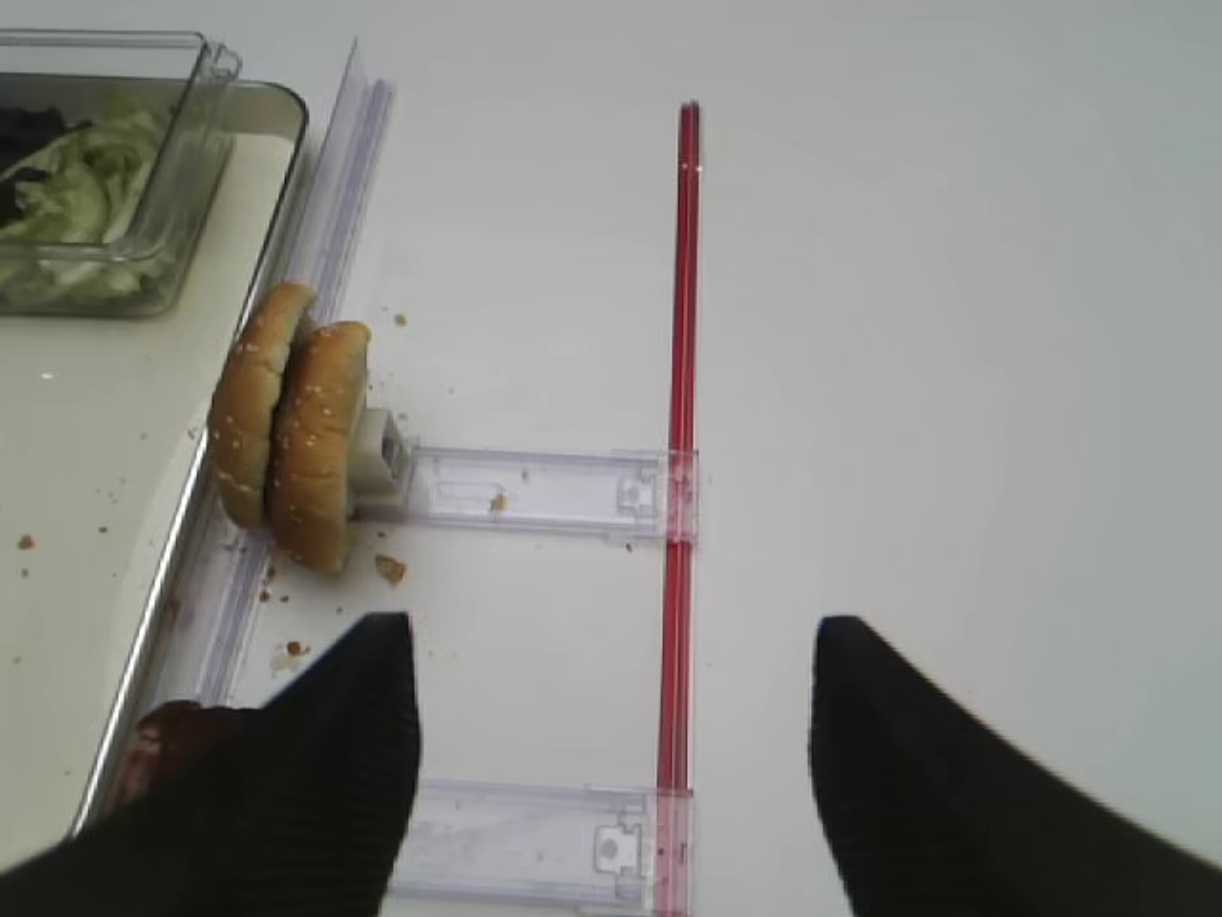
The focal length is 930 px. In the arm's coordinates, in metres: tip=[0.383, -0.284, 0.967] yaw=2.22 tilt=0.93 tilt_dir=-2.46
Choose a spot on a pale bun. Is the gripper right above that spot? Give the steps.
Pale bun: pixel (243, 400)
Where the gripper would land: (638, 882)
Error right in the image ≈ -0.122 m
Error up in the image ≈ 0.128 m
Image right, in the arm's axes = (cos(yaw), sin(yaw)) = (cos(2.22), sin(2.22)) = (-0.605, 0.797)
Image up, in the arm's axes = (-sin(yaw), cos(yaw)) = (-0.797, -0.605)
Move = error right × image right + error up × image up = -0.122 × (-0.605, 0.797) + 0.128 × (-0.797, -0.605) = (-0.028, -0.175) m
Target = tip + move = (0.383, -0.284) + (-0.028, -0.175) = (0.355, -0.459) m
Length of the move = √((-0.028)² + (-0.175)²) = 0.177 m
Lined up (within 0.02 m)? 0.177 ≥ 0.02, so no
